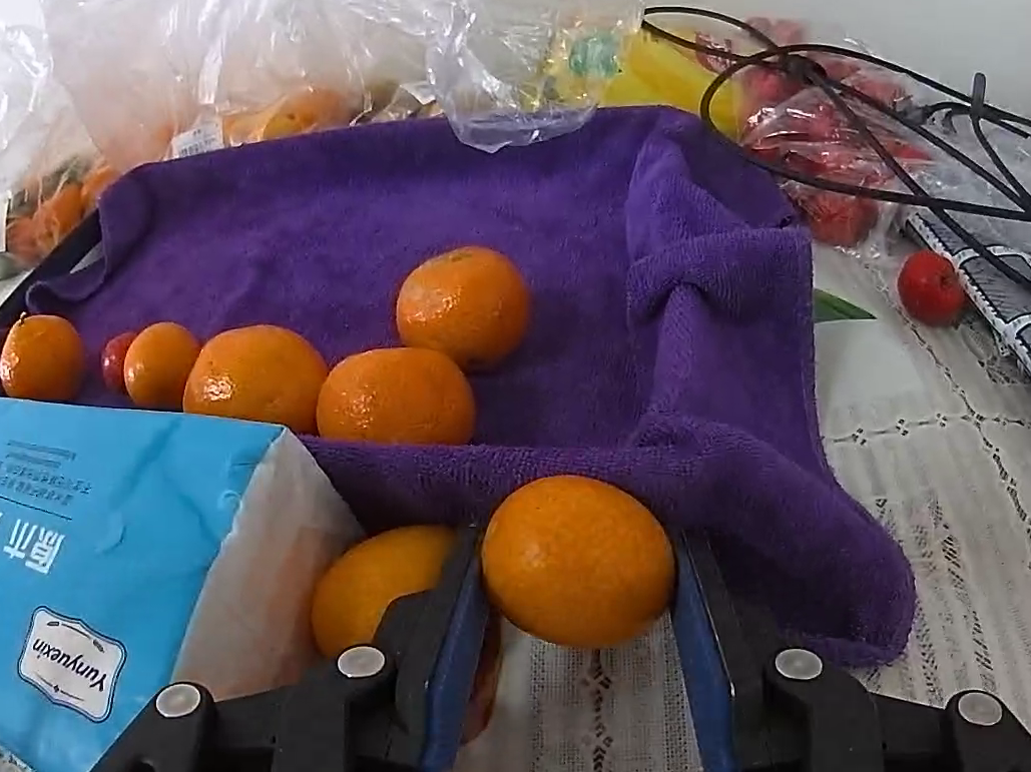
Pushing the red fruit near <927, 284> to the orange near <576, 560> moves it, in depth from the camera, closer
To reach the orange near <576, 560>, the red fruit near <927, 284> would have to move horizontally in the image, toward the left.
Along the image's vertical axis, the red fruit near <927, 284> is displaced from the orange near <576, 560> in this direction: up.
